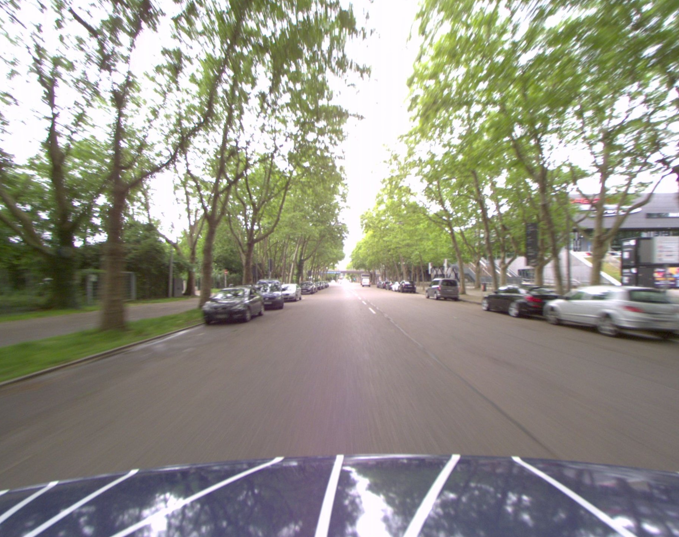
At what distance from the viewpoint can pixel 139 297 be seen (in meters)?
25.8

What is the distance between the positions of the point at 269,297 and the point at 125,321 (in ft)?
30.5

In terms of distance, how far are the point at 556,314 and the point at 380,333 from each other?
670 centimetres

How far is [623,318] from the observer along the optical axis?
905cm

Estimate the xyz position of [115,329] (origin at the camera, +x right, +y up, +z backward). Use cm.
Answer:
(-675, -185, -1030)

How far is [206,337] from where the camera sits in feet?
36.0

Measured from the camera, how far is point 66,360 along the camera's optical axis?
7.79 metres

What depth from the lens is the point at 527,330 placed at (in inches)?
417

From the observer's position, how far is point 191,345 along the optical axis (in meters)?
9.54

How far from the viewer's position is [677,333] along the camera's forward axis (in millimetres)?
8637

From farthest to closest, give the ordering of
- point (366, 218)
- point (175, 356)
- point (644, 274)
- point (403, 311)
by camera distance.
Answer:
point (366, 218), point (644, 274), point (403, 311), point (175, 356)

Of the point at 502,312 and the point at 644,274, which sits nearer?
the point at 502,312

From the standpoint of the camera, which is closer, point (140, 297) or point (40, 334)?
point (40, 334)

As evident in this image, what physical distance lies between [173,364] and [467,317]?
1106 cm

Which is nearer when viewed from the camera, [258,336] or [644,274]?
[258,336]

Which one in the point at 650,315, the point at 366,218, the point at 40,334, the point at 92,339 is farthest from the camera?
the point at 366,218

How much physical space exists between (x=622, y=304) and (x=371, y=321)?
7515 mm

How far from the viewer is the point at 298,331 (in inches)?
439

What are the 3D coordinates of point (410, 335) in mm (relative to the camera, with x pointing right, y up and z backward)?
(1988, -1879, -9478)

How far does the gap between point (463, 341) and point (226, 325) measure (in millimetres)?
9090

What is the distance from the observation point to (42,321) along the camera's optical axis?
14043 millimetres

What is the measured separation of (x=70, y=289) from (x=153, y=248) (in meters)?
9.89

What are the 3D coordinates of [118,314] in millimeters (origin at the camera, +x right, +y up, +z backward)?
(-6725, -1390, -10393)
